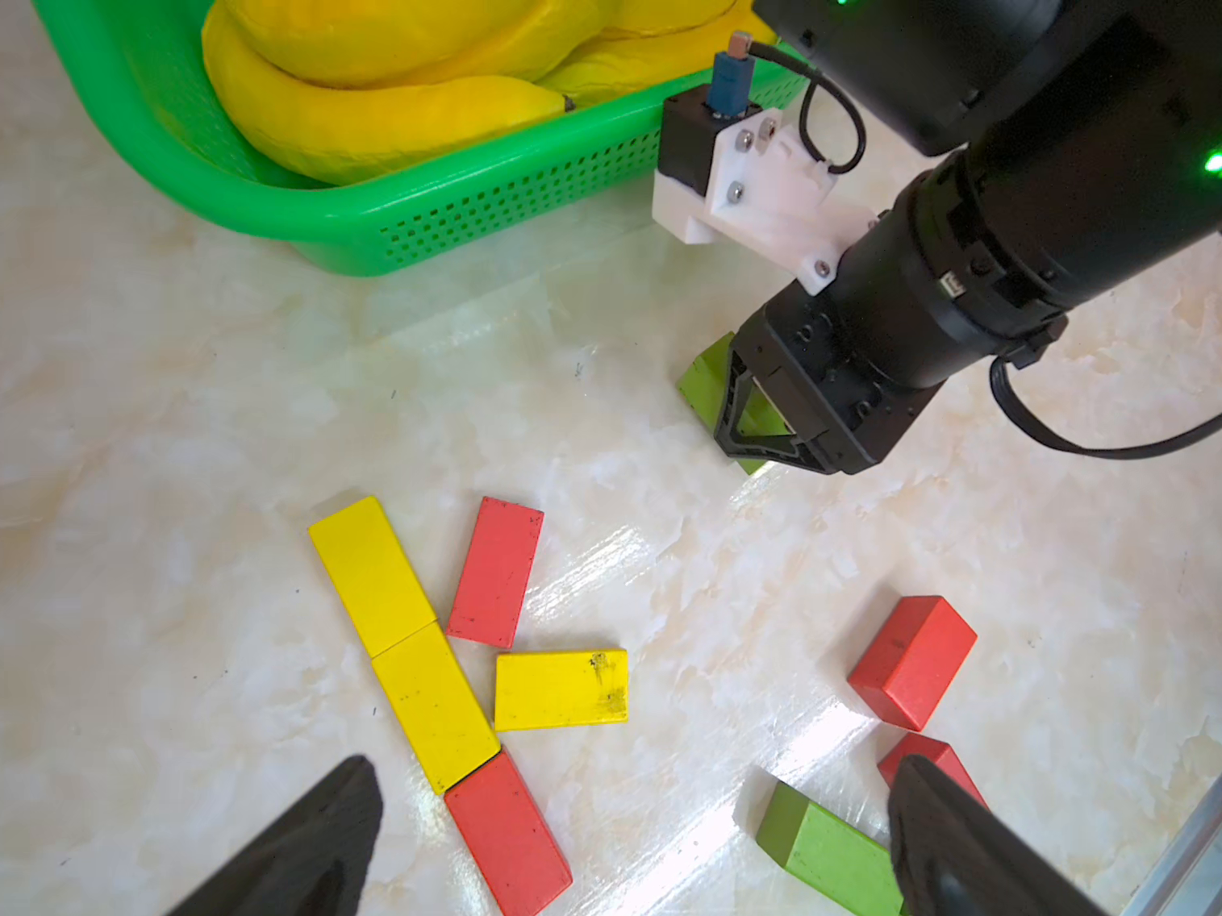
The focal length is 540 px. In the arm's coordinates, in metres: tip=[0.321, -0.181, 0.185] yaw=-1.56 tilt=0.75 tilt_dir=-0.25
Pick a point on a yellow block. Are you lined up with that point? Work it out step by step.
Yellow block: pixel (560, 689)
Where the gripper would land if it went straight down: (557, 682)
Error right in the picture ~ 0.002 m
Error up in the picture ~ -0.003 m
Picture right, in the arm's axes = (cos(yaw), sin(yaw)) = (cos(-1.56), sin(-1.56)) = (0.011, -1.000)
Picture up, in the arm's axes = (-sin(yaw), cos(yaw)) = (1.000, 0.011)
Move = error right * picture right + error up * picture up = 0.002 * (0.011, -1.000) + (-0.003) * (1.000, 0.011) = (-0.003, -0.002) m
New position = tip + move = (0.321, -0.181) + (-0.003, -0.002) = (0.318, -0.183) m
Length of the move = sqrt((-0.003)**2 + (-0.002)**2) = 0.004 m
Lined up (within 0.02 m)? 0.004 < 0.02, so yes
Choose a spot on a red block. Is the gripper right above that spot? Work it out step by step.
Red block: pixel (494, 572)
Where the gripper would land if it went straight down: (557, 682)
Error right in the picture ~ -0.030 m
Error up in the picture ~ 0.045 m
Picture right, in the arm's axes = (cos(yaw), sin(yaw)) = (cos(-1.56), sin(-1.56)) = (0.011, -1.000)
Picture up, in the arm's axes = (-sin(yaw), cos(yaw)) = (1.000, 0.011)
Move = error right * picture right + error up * picture up = -0.030 * (0.011, -1.000) + 0.045 * (1.000, 0.011) = (0.045, 0.030) m
New position = tip + move = (0.321, -0.181) + (0.045, 0.030) = (0.366, -0.151) m
Length of the move = sqrt(0.045**2 + 0.030**2) = 0.054 m
Lined up (within 0.02 m)? 0.054 >= 0.02, so no
